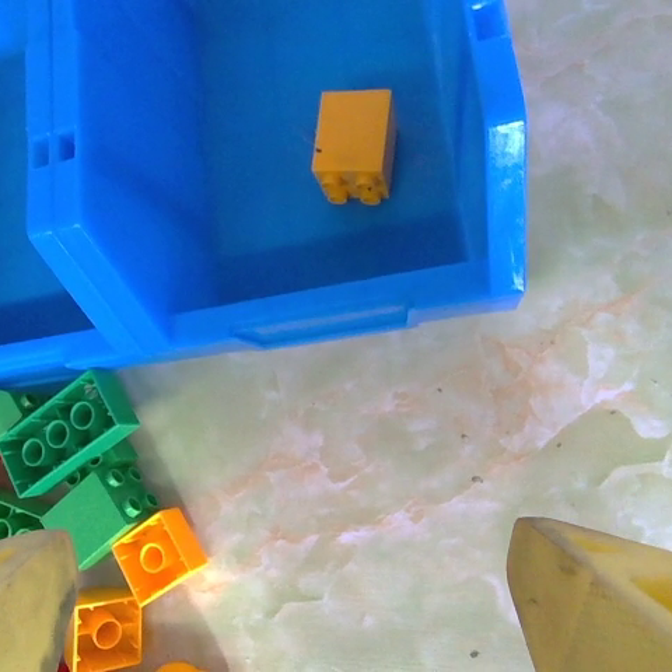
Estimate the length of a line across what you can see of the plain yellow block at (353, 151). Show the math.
Actual size ≈ 4.7 cm
Edges: (352, 197), (356, 91)
Size in the image = √((356 - 352)² + (197 - 91)²) = 106 px
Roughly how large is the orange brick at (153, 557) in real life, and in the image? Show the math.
Actual size ≈ 3.7 cm
Edges: (125, 576), (192, 532)
Size in the image = √((192 - 125)² + (576 - 532)²) = 80 px
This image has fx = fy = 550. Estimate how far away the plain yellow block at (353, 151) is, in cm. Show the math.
Distance from the camera = focal length × actual size / size in the image = 550 × 4.7 / 106 = 24.4 cm
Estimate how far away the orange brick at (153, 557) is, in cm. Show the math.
Distance from the camera = focal length × actual size / size in the image = 550 × 3.7 / 80 = 25.4 cm
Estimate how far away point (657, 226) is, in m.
0.231
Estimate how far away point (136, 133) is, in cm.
23.0
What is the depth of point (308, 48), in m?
0.293
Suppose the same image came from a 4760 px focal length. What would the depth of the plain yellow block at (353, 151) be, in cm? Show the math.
Distance from the camera = focal length × actual size / size in the image = 4760 × 4.7 / 106 = 211.1 cm
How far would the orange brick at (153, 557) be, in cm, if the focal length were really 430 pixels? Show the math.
Distance from the camera = focal length × actual size / size in the image = 430 × 3.7 / 80 = 19.9 cm
